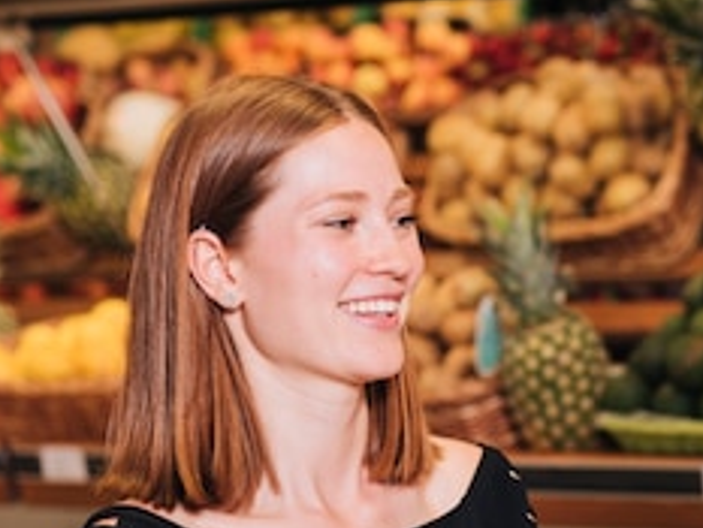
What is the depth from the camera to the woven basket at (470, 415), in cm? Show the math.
Edge pixels: (425, 415), (508, 416)
Actual size across the view ≈ 13.2 cm
Size in pixels = √((508 − 425)² + (416 − 415)²) = 83 px
Focal length ≈ 2010 px
Distance = focal length × actual size / size in pixels = 2010 × 13.2 / 83 = 319.7 cm
